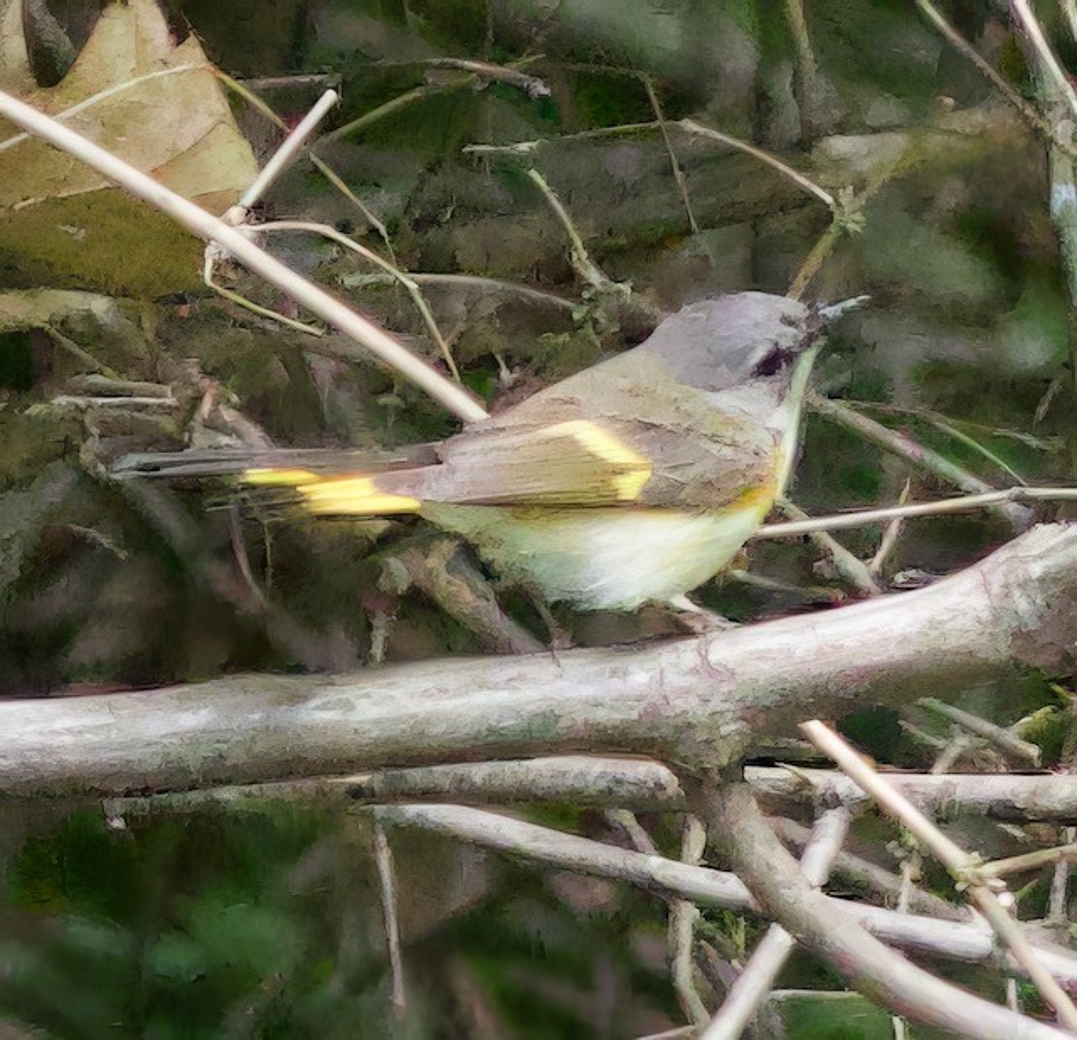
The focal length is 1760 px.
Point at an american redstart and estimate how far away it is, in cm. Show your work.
Position in the image: (593, 460)
Endpoints: (123, 470), (800, 414)
Span in the image = sqrt((800 - 123)^2 + (470 - 414)^2) = 679 px
Actual span: about 11.0 cm
Distance = focal length * actual span / span in the image = 1760 * 11.0 / 679 = 28.5 cm
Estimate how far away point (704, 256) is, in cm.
37.2
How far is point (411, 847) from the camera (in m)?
0.373
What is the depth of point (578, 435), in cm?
28.6
